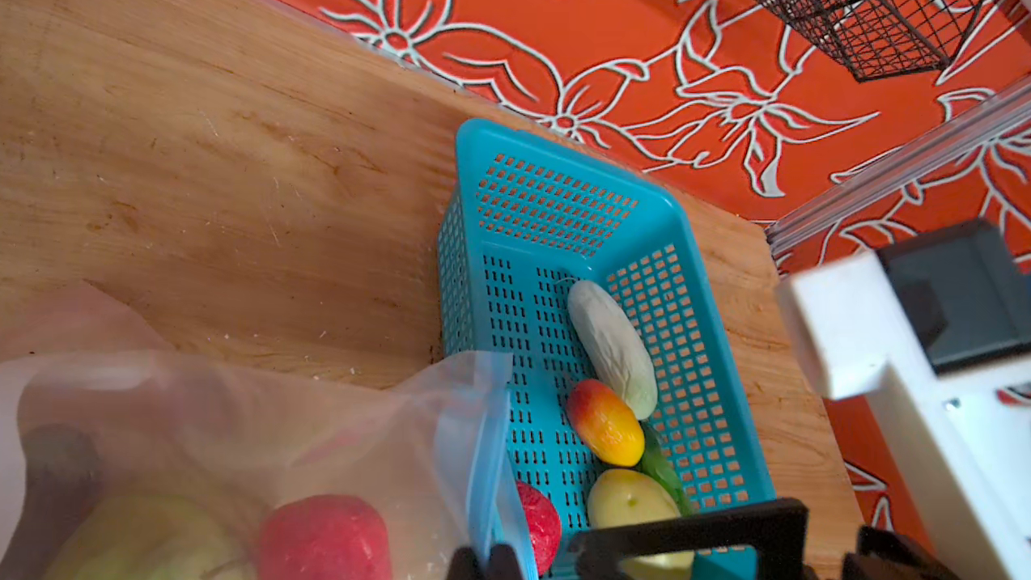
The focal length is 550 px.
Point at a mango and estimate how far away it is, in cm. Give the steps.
Location: (606, 422)
Endpoints: (572, 389), (639, 460)
Size in pixels = √((639 - 572)² + (460 - 389)²) = 98 px
Actual size ≈ 7.9 cm
Depth = focal length · actual size / size in pixels = 550 · 7.9 / 98 = 44.3 cm
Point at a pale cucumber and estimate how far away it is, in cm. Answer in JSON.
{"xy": [613, 344], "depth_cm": 49.4}
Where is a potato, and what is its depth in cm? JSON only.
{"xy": [634, 503], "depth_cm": 42.2}
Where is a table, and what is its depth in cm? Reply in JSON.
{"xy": [26, 91], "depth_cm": 36.1}
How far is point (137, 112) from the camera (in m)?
0.395
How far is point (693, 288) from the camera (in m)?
0.509
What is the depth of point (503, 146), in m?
0.446
